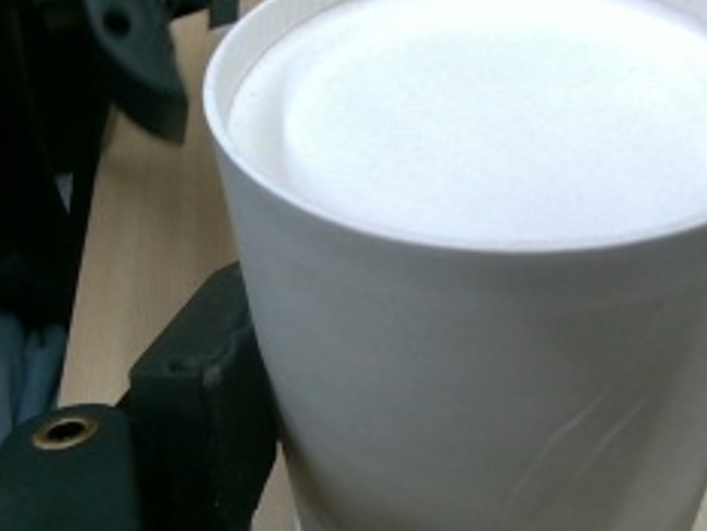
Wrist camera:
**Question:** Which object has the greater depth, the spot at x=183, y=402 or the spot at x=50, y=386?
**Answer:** spot at x=50, y=386

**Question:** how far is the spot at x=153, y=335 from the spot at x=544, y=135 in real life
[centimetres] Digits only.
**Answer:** 23.8

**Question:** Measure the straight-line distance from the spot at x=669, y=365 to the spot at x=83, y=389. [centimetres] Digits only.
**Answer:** 25.0

